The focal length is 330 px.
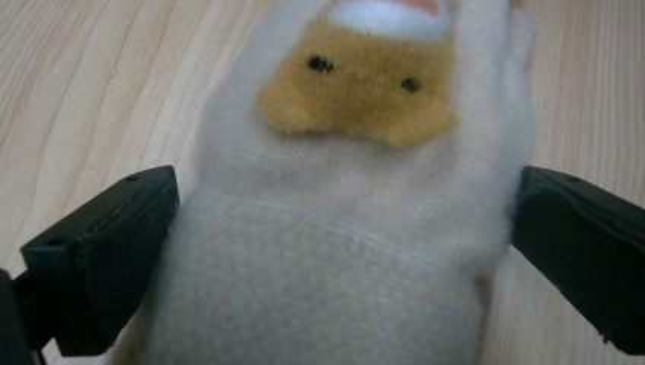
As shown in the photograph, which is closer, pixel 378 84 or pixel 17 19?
pixel 378 84

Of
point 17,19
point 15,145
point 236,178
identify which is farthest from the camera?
point 17,19

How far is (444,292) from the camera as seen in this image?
0.227ft

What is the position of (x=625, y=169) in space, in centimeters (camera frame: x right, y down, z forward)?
(10.7, -0.5, 11.6)

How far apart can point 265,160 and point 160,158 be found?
0.066 metres

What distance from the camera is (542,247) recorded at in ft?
0.250

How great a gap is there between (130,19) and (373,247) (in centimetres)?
14.5

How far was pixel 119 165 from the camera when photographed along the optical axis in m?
0.118

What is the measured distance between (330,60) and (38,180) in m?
0.117

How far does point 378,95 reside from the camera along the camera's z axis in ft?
0.226

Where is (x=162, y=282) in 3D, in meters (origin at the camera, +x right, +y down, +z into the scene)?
(-0.033, 0.020, 0.067)

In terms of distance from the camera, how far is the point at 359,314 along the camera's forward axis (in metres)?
0.064

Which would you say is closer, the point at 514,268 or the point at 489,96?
the point at 489,96

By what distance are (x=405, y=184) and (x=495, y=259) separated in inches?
1.00

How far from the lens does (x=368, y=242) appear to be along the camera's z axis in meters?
0.068

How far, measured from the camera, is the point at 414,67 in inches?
2.64

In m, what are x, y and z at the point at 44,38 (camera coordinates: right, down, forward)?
(-0.117, -0.061, 0.138)

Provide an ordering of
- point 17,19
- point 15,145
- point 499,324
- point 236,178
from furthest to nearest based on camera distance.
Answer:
point 17,19
point 15,145
point 499,324
point 236,178

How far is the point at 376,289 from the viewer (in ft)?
0.217

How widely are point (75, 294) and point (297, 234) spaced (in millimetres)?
39

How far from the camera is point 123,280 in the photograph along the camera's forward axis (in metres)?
0.063

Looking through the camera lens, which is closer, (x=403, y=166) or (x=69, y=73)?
(x=403, y=166)

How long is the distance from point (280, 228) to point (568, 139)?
0.376ft
